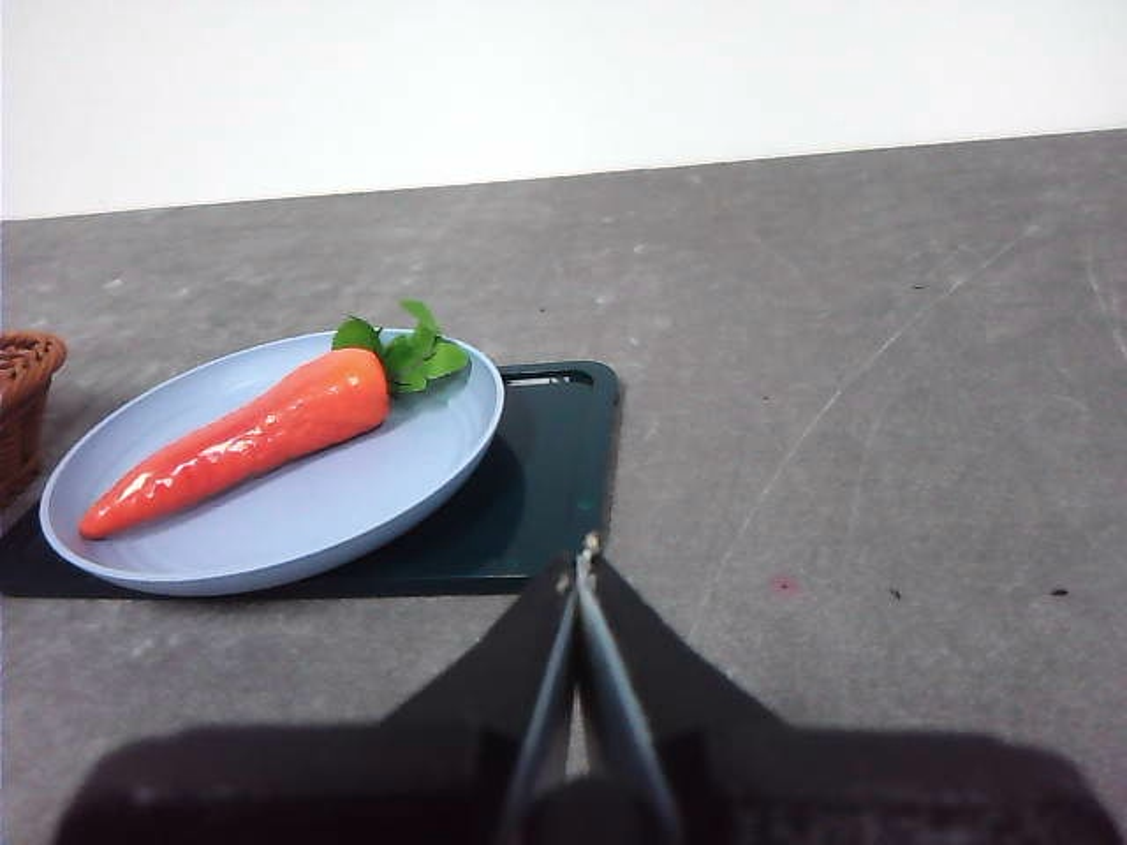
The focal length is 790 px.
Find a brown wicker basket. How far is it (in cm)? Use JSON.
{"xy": [32, 356], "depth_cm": 38.0}
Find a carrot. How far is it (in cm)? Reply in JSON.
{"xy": [335, 396], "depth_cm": 36.3}
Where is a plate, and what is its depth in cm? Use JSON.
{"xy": [314, 514], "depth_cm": 33.9}
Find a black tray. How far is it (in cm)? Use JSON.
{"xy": [534, 497], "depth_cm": 33.9}
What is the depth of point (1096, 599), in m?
0.263
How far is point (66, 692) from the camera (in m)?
0.287
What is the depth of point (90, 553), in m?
0.317
